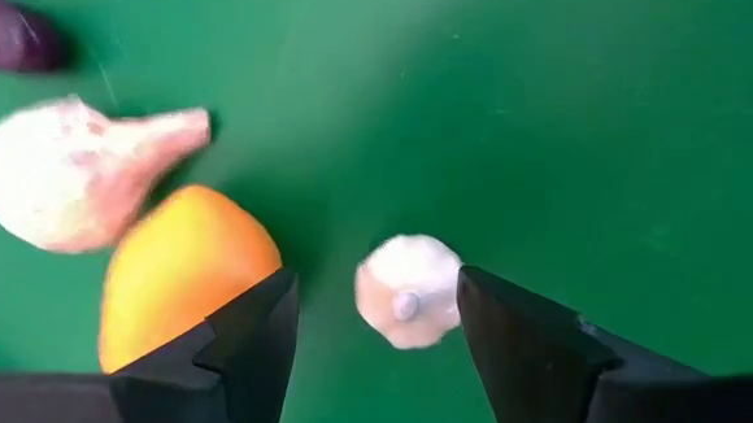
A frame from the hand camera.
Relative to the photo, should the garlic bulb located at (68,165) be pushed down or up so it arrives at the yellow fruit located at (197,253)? Down
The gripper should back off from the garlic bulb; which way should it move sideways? Right
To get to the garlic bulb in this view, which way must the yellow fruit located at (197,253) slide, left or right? Left
